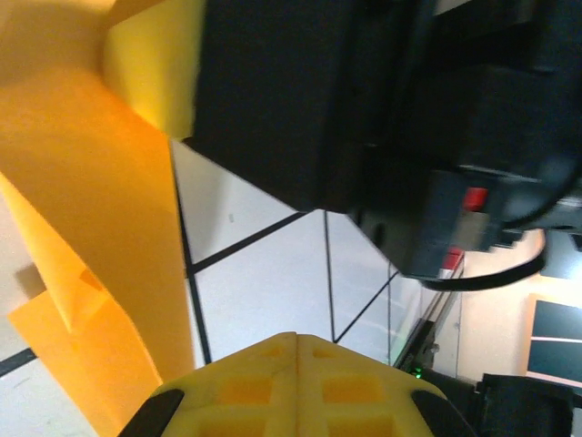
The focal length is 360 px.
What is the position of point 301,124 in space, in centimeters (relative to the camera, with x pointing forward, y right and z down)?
(8.5, 0.3, -2.3)

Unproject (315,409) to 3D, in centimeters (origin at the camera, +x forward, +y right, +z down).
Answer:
(5.8, 0.4, 3.1)

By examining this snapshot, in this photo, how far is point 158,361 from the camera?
0.12 meters

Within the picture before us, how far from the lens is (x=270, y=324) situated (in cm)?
18.2

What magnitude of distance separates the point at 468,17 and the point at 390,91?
22 mm

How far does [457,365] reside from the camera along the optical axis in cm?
68.9

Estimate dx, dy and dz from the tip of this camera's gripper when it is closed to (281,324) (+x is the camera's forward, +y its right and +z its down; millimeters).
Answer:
(96, -6, 21)

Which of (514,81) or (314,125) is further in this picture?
(314,125)

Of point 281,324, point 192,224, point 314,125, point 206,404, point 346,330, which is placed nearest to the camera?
point 206,404

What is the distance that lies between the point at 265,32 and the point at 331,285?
17.5cm

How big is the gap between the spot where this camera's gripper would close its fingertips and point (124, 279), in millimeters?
58

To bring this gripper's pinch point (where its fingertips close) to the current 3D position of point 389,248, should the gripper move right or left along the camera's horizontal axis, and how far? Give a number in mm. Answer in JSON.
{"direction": "right", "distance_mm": 22}

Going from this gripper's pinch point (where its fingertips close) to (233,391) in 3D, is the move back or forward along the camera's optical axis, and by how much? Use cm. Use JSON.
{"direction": "back", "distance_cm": 2.2}

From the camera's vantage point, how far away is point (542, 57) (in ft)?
0.21

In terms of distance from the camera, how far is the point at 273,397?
6.2 centimetres

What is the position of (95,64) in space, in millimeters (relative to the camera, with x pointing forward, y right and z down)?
(98, -53, -43)

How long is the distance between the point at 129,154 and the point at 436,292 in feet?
1.49

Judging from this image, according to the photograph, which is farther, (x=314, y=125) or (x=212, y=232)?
(x=212, y=232)

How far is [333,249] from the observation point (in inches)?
8.94

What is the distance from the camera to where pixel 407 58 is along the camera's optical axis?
0.09 meters

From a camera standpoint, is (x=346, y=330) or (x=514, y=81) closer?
(x=514, y=81)

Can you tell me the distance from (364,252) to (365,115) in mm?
185

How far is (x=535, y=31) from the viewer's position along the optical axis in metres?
0.07

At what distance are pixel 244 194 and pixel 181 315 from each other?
56 mm

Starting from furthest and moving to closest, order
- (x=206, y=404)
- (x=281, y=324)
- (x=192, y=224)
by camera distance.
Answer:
1. (x=281, y=324)
2. (x=192, y=224)
3. (x=206, y=404)

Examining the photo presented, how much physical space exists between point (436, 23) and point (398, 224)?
52 mm

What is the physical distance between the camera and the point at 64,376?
102 millimetres
